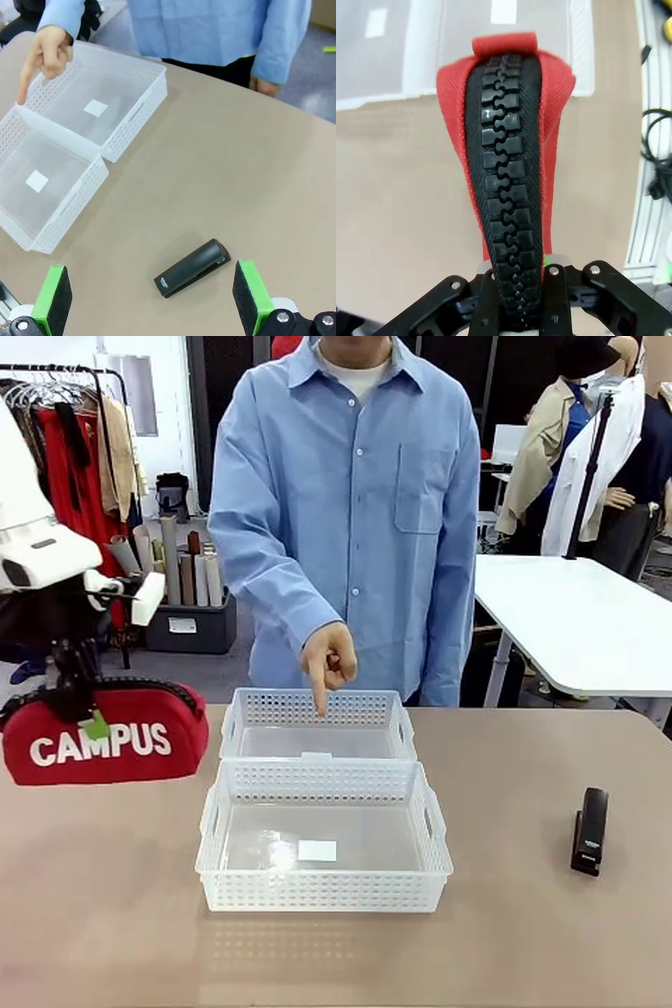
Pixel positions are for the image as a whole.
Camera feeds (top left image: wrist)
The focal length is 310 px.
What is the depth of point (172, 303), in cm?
45.8
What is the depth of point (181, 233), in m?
0.504
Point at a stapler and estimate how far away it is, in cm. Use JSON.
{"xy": [191, 268], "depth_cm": 42.6}
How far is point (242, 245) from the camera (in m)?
0.470
